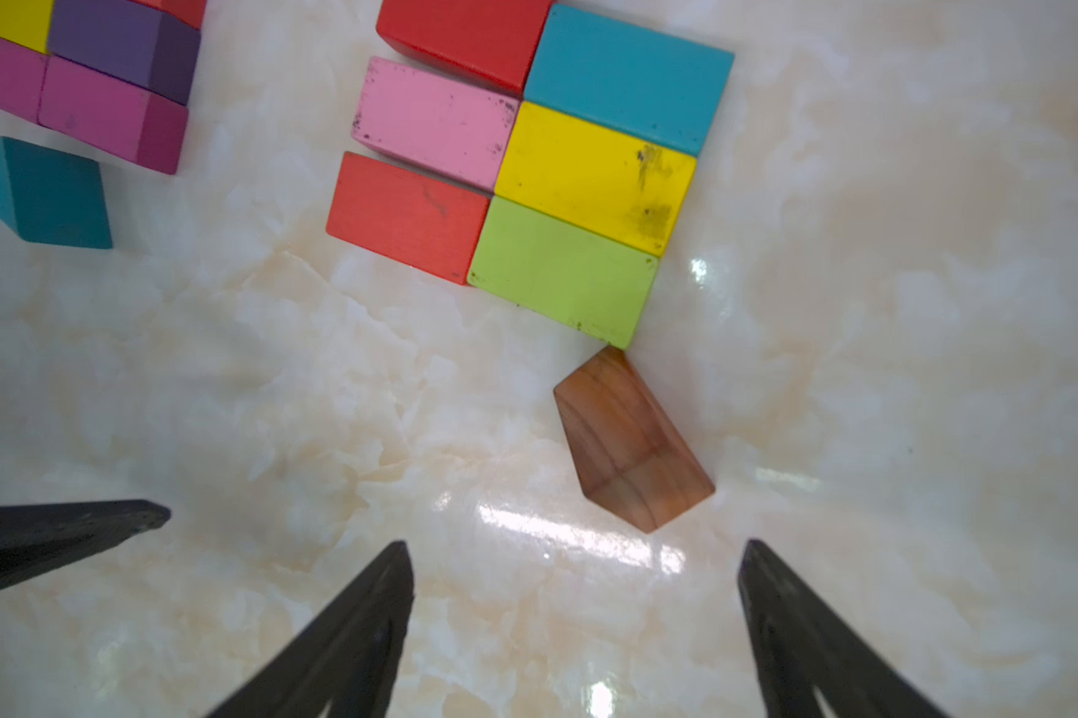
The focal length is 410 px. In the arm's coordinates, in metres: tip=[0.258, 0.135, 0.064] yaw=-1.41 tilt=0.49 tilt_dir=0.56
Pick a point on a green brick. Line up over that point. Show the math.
Green brick: at (573, 275)
Spot straight below the gripper: (597, 514)
Offset right in the picture ≈ -0.009 m
Offset up in the picture ≈ 0.068 m
Picture right, in the arm's axes = (cos(yaw), sin(yaw)) = (cos(-1.41), sin(-1.41)) = (0.160, -0.987)
Picture up, in the arm's axes = (-sin(yaw), cos(yaw)) = (0.987, 0.160)
Move = offset right × picture right + offset up × picture up = -0.009 × (0.160, -0.987) + 0.068 × (0.987, 0.160) = (0.066, 0.020) m
Goal = tip + move = (0.258, 0.135) + (0.066, 0.020) = (0.324, 0.155) m
Length of the move = √(0.066² + 0.020²) = 0.069 m
Lined up before moving (within 0.02 m)? 0.069 ≥ 0.02, so no
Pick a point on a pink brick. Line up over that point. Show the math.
Pink brick: at (435, 122)
Spot straight below the gripper: (597, 514)
Offset right in the picture ≈ -0.059 m
Offset up in the picture ≈ 0.119 m
Picture right, in the arm's axes = (cos(yaw), sin(yaw)) = (cos(-1.41), sin(-1.41)) = (0.160, -0.987)
Picture up, in the arm's axes = (-sin(yaw), cos(yaw)) = (0.987, 0.160)
Move = offset right × picture right + offset up × picture up = -0.059 × (0.160, -0.987) + 0.119 × (0.987, 0.160) = (0.108, 0.077) m
Goal = tip + move = (0.258, 0.135) + (0.108, 0.077) = (0.366, 0.212) m
Length of the move = √(0.108² + 0.077²) = 0.133 m
Lined up before moving (within 0.02 m)? 0.133 ≥ 0.02, so no
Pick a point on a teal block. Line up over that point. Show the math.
Teal block: at (643, 81)
Spot straight below the gripper: (597, 514)
Offset right in the picture ≈ 0.013 m
Offset up in the picture ≈ 0.124 m
Picture right, in the arm's axes = (cos(yaw), sin(yaw)) = (cos(-1.41), sin(-1.41)) = (0.160, -0.987)
Picture up, in the arm's axes = (-sin(yaw), cos(yaw)) = (0.987, 0.160)
Move = offset right × picture right + offset up × picture up = 0.013 × (0.160, -0.987) + 0.124 × (0.987, 0.160) = (0.124, 0.007) m
Goal = tip + move = (0.258, 0.135) + (0.124, 0.007) = (0.382, 0.142) m
Length of the move = √(0.124² + 0.007²) = 0.124 m
Lined up before moving (within 0.02 m)? 0.124 ≥ 0.02, so no
